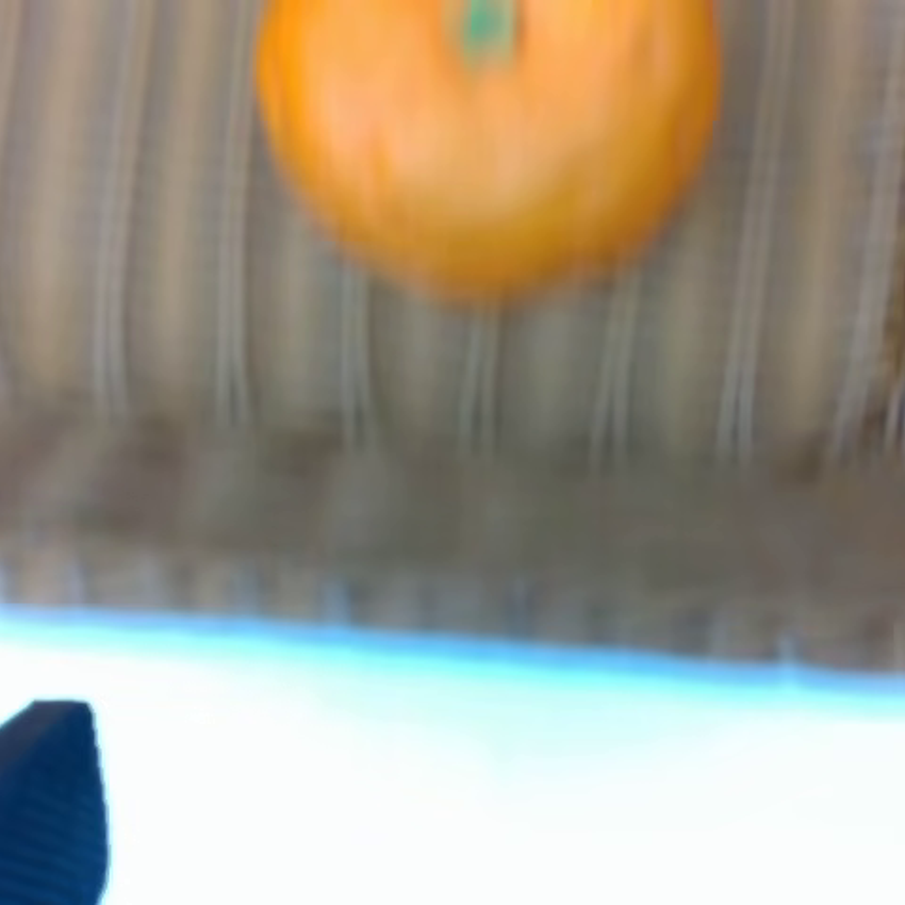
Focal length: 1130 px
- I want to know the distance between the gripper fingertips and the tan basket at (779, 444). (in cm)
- About 14.6 centimetres.
